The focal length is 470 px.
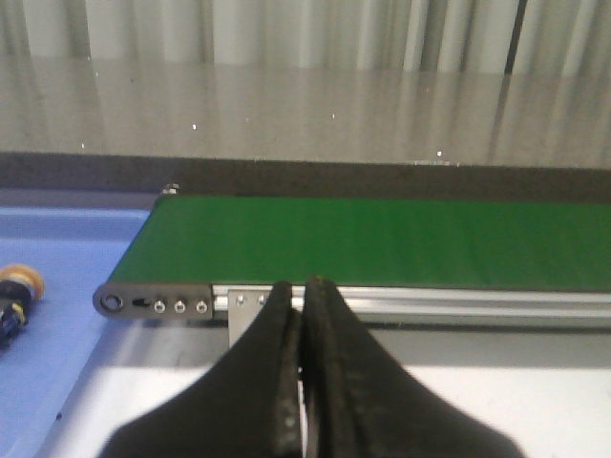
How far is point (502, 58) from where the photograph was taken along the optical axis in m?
1.089

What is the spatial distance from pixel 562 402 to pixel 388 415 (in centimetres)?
33.8

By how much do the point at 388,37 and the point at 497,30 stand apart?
0.243m

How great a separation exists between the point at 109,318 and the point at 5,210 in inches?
10.68

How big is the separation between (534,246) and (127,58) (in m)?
0.998

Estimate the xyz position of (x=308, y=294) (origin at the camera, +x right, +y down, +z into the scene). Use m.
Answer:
(0.001, 0.021, 0.113)

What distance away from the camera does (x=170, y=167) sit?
50.4cm

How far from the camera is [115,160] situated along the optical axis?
499mm

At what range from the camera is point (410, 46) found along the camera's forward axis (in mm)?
1070

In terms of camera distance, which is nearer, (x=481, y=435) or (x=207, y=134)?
(x=481, y=435)

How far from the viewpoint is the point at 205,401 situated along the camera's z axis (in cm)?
6.7

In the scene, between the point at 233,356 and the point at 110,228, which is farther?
the point at 110,228

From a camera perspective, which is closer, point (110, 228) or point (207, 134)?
point (110, 228)

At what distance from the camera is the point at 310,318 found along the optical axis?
4.18 inches

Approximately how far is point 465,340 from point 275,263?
6.85 inches

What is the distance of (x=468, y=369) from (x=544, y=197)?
25.3 cm

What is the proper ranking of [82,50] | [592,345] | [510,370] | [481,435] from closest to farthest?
[481,435] → [510,370] → [592,345] → [82,50]

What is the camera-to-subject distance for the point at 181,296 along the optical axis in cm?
33.0

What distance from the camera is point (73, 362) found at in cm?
32.0

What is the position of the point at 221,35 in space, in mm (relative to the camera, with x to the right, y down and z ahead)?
(-192, -388, 1061)

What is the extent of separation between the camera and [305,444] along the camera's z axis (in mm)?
93

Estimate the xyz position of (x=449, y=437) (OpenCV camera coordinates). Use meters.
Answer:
(0.018, 0.029, 0.060)

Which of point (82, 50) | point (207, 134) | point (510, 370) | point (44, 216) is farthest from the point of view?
point (82, 50)
